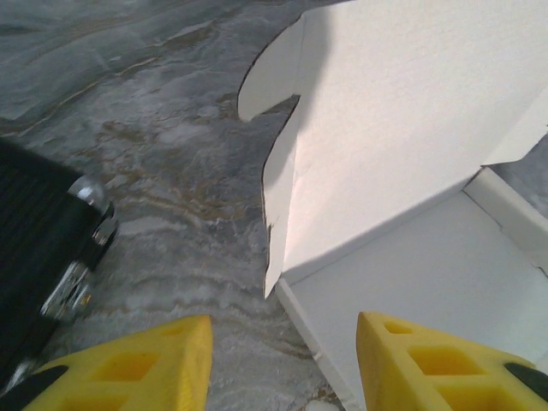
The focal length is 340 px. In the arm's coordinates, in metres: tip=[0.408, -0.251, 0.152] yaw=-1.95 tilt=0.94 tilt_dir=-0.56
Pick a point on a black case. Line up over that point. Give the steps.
Black case: at (34, 248)
Going straight down, the gripper lands at: (229, 355)
Gap right in the picture ~ -0.096 m
Gap up in the picture ~ 0.037 m
Picture right, in the arm's axes = (cos(yaw), sin(yaw)) = (cos(-1.95), sin(-1.95)) = (-0.370, -0.929)
Picture up, in the arm's axes = (-sin(yaw), cos(yaw)) = (0.929, -0.370)
Move = gap right * picture right + gap up * picture up = -0.096 * (-0.370, -0.929) + 0.037 * (0.929, -0.370) = (0.070, 0.075) m
New position = tip + move = (0.408, -0.251) + (0.070, 0.075) = (0.478, -0.176) m
Length of the move = sqrt(0.070**2 + 0.075**2) = 0.103 m
Lined up before the move (within 0.02 m)? 0.103 >= 0.02, so no
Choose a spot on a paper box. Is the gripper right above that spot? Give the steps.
Paper box: at (411, 128)
Going straight down, the gripper lands at: (229, 355)
Gap right in the picture ~ 0.068 m
Gap up in the picture ~ 0.097 m
Picture right, in the arm's axes = (cos(yaw), sin(yaw)) = (cos(-1.95), sin(-1.95)) = (-0.370, -0.929)
Picture up, in the arm's axes = (-sin(yaw), cos(yaw)) = (0.929, -0.370)
Move = gap right * picture right + gap up * picture up = 0.068 * (-0.370, -0.929) + 0.097 * (0.929, -0.370) = (0.065, -0.099) m
New position = tip + move = (0.408, -0.251) + (0.065, -0.099) = (0.473, -0.350) m
Length of the move = sqrt(0.065**2 + (-0.099)**2) = 0.118 m
Lined up (within 0.02 m)? 0.118 >= 0.02, so no
